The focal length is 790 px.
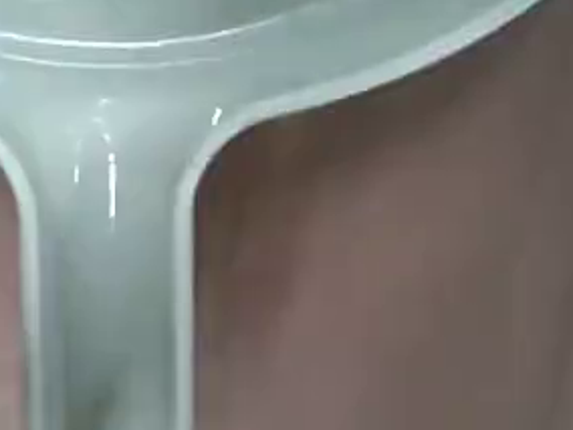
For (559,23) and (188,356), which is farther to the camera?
(559,23)

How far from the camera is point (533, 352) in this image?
224 mm

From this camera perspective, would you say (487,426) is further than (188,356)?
Yes

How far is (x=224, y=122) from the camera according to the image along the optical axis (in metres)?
0.15

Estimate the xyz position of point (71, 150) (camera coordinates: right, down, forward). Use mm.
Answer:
(-40, -12, 146)

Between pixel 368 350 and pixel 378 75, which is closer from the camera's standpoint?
pixel 378 75

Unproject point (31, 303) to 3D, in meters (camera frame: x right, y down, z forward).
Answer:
(-0.043, 0.015, 0.128)

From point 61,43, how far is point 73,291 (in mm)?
61

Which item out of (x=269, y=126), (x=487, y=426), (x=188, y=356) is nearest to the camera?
(x=188, y=356)

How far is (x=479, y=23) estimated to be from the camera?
0.15 meters

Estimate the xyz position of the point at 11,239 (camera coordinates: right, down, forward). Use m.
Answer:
(-0.072, 0.006, 0.197)

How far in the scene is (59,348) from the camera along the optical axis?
13.3 cm

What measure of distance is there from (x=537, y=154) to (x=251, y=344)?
0.286 ft

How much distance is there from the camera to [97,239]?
14.1 centimetres

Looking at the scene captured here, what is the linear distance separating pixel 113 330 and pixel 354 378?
9.7 cm

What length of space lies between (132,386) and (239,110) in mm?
55

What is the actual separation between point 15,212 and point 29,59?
0.05m

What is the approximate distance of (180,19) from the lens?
175 mm

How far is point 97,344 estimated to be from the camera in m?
0.14

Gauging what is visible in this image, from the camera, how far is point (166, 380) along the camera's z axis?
0.14 m

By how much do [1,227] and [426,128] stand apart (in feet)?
0.36

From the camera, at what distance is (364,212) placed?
20.9cm

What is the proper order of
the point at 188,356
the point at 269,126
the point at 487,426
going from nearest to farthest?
the point at 188,356 < the point at 269,126 < the point at 487,426
